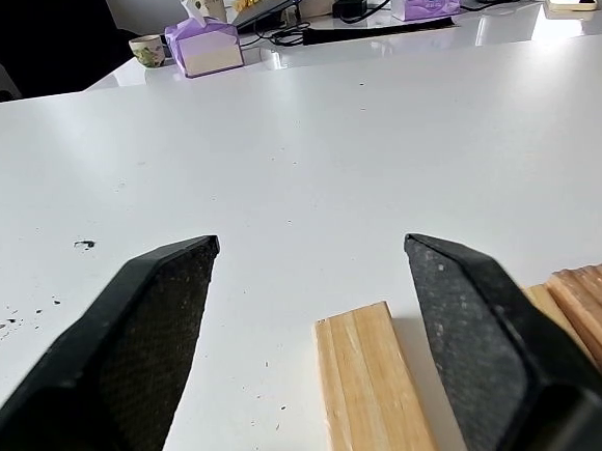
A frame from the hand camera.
**Question:** Would the centre of the photo get closer to the phone near (x=558, y=0) if the phone near (x=558, y=0) were nudged slightly leftward?
**Answer:** Yes.

**Question:** Does a rightward nudge carry the tissue box near (x=203, y=44) away from the centre or toward the centre of the image?
**Answer:** Toward the centre.

**Question:** Hooking the tissue box near (x=203, y=44) and towing it rightward across the picture would take it which way, away from the centre or toward the centre?
**Answer:** Toward the centre.

**Question:** Turning the image 90 degrees counterclockwise, in which half would the phone near (x=558, y=0) land, bottom or top?
**Answer:** Top.

